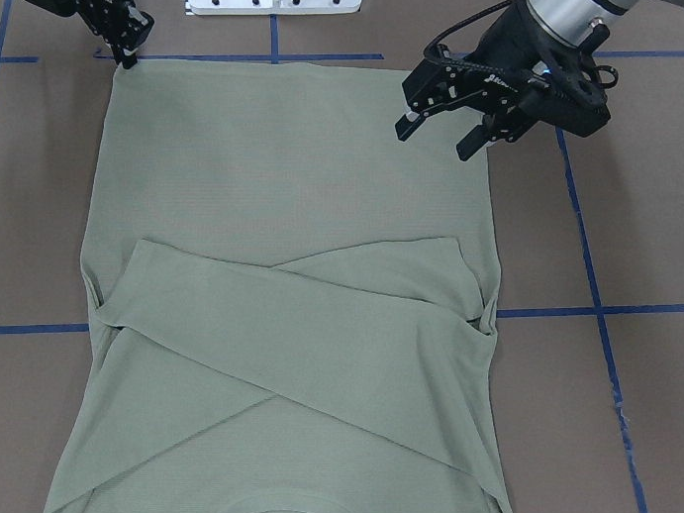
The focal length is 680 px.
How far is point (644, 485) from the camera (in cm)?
77.2
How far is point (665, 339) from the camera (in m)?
0.84
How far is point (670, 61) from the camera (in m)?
1.02
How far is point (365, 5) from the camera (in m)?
1.04
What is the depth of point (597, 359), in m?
0.84
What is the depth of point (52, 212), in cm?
88.0
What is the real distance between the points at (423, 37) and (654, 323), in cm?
51.5
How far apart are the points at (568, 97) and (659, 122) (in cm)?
52.4
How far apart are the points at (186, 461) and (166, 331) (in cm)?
14.9
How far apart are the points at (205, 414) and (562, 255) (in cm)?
49.2
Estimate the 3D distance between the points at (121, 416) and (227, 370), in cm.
12.8
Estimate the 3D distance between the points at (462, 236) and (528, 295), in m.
0.11
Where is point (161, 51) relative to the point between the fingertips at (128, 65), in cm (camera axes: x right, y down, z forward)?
4.0, -2.9, 3.1
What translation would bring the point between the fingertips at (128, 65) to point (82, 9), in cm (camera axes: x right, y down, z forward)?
-4.4, -6.1, -5.8
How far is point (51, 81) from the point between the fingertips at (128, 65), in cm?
10.9
